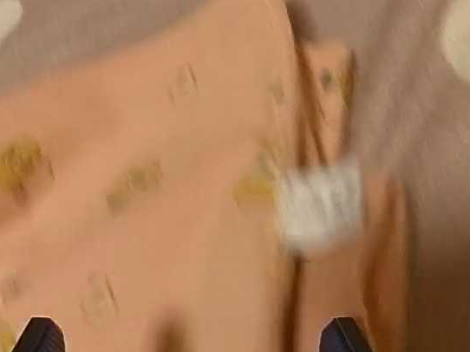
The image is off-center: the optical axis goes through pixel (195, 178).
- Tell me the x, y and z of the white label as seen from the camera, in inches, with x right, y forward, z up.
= (1.3, 5.8, -0.1)
